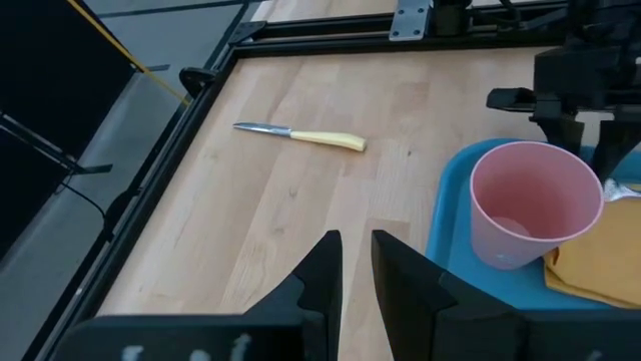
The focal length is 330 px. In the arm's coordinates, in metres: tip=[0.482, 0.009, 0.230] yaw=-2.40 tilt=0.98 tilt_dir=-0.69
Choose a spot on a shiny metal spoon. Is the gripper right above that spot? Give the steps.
Shiny metal spoon: pixel (617, 192)
Going straight down, the gripper lands at: (389, 349)
Error right in the picture ≈ 0.226 m
Error up in the picture ≈ 0.119 m
Picture right, in the arm's axes = (cos(yaw), sin(yaw)) = (cos(-2.40), sin(-2.40)) = (-0.737, -0.675)
Picture up, in the arm's axes = (-sin(yaw), cos(yaw)) = (0.675, -0.737)
Move = error right × picture right + error up × picture up = 0.226 × (-0.737, -0.675) + 0.119 × (0.675, -0.737) = (-0.086, -0.240) m
New position = tip + move = (0.482, 0.009) + (-0.086, -0.240) = (0.396, -0.231) m
Distance to move = √((-0.086)² + (-0.240)²) = 0.255 m
Lined up (within 0.02 m)? 0.255 ≥ 0.02, so no
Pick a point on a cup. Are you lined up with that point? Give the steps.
Cup: pixel (535, 186)
Going straight down, the gripper lands at: (389, 349)
Error right in the picture ≈ 0.136 m
Error up in the picture ≈ 0.104 m
Picture right, in the arm's axes = (cos(yaw), sin(yaw)) = (cos(-2.40), sin(-2.40)) = (-0.737, -0.675)
Picture up, in the arm's axes = (-sin(yaw), cos(yaw)) = (0.675, -0.737)
Move = error right × picture right + error up × picture up = 0.136 × (-0.737, -0.675) + 0.104 × (0.675, -0.737) = (-0.030, -0.168) m
New position = tip + move = (0.482, 0.009) + (-0.030, -0.168) = (0.452, -0.159) m
Distance to move = √((-0.030)² + (-0.168)²) = 0.171 m
Lined up (within 0.02 m)? 0.171 ≥ 0.02, so no
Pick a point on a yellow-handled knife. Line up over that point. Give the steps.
Yellow-handled knife: pixel (342, 139)
Going straight down, the gripper lands at: (389, 349)
Error right in the picture ≈ -0.030 m
Error up in the picture ≈ 0.241 m
Picture right, in the arm's axes = (cos(yaw), sin(yaw)) = (cos(-2.40), sin(-2.40)) = (-0.737, -0.675)
Picture up, in the arm's axes = (-sin(yaw), cos(yaw)) = (0.675, -0.737)
Move = error right × picture right + error up × picture up = -0.030 × (-0.737, -0.675) + 0.241 × (0.675, -0.737) = (0.185, -0.157) m
New position = tip + move = (0.482, 0.009) + (0.185, -0.157) = (0.667, -0.148) m
Distance to move = √(0.185² + (-0.157)²) = 0.243 m
Lined up already (within 0.02 m)? 0.243 ≥ 0.02, so no
